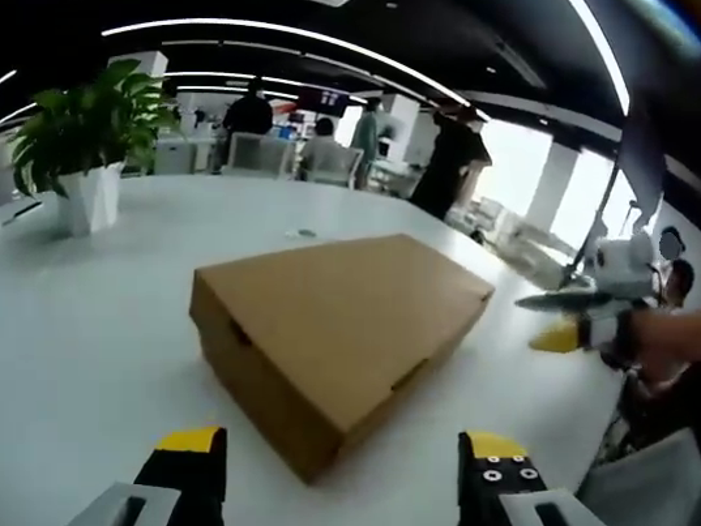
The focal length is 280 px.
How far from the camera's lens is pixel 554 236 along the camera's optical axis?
139.64 inches

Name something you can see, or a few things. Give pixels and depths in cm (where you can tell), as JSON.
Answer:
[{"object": "potted plant", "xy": [84, 139]}, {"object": "white bench", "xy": [29, 341]}, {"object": "cardboard shoe box", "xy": [336, 334], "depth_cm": 16.2}]

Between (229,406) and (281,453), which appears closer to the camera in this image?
(281,453)

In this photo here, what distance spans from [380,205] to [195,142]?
266.4 centimetres

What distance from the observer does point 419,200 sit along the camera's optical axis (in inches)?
95.00

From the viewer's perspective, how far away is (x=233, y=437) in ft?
0.525

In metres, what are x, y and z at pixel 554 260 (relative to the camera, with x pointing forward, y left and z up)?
(1.833, -1.682, 0.085)

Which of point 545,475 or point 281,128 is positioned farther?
point 281,128

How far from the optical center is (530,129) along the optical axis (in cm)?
370.4

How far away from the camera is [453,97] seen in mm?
4095

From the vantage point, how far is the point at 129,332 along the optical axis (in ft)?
0.690

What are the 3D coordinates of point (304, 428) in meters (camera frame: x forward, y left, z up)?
(0.122, 0.023, -0.084)

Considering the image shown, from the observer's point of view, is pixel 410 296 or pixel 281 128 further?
pixel 281 128

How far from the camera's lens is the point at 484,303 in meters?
0.291

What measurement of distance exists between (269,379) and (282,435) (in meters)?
0.045

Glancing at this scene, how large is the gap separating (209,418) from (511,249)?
16.012 feet

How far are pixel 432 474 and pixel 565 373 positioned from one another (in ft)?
1.207

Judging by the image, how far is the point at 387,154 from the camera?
3.617m
